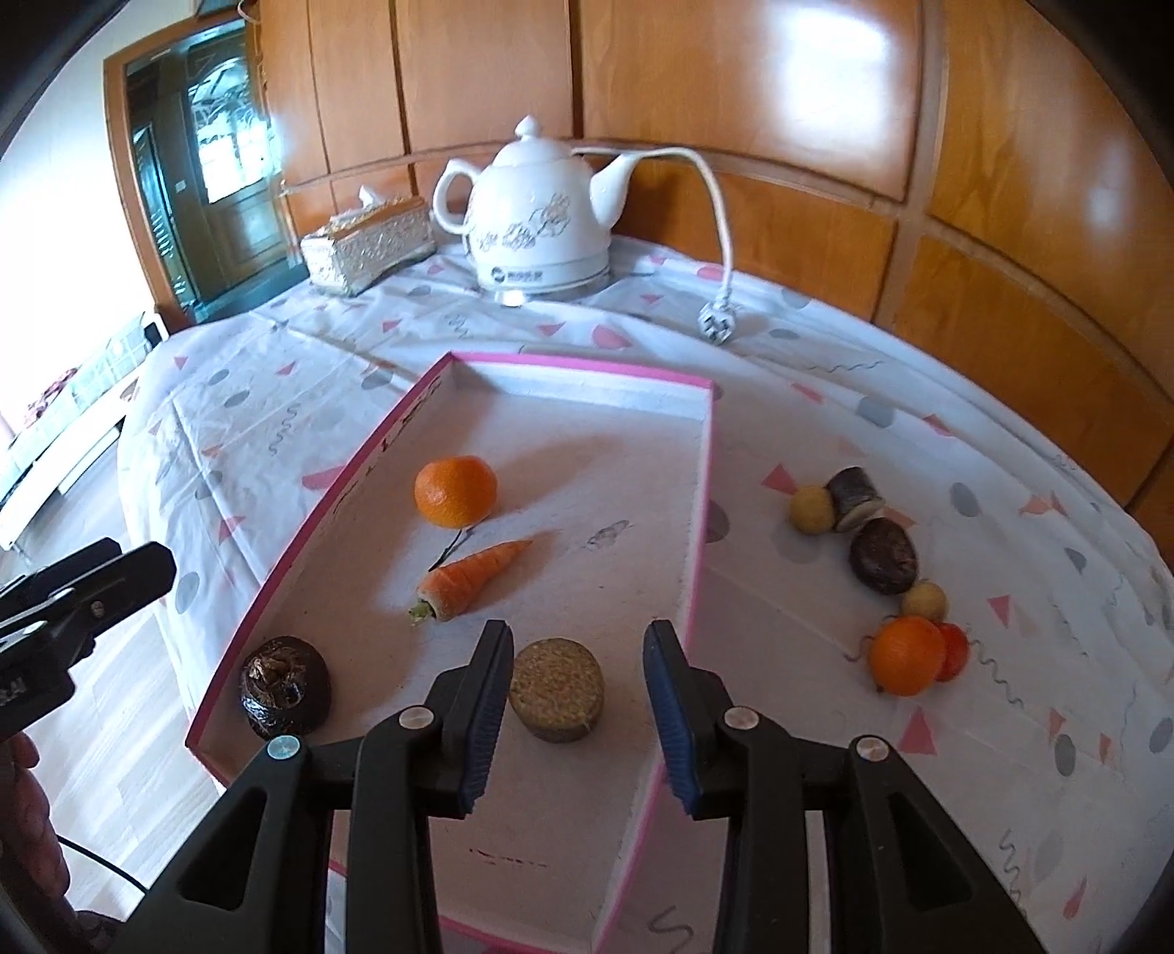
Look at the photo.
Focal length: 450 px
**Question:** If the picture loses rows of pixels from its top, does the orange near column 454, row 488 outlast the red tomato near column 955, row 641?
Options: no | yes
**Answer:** no

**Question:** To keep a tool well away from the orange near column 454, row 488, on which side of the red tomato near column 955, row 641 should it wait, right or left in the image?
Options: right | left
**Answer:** right

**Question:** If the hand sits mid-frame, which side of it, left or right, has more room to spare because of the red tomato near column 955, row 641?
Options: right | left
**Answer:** left

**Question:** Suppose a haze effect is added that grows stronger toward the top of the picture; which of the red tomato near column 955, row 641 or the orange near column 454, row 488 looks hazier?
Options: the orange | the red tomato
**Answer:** the orange

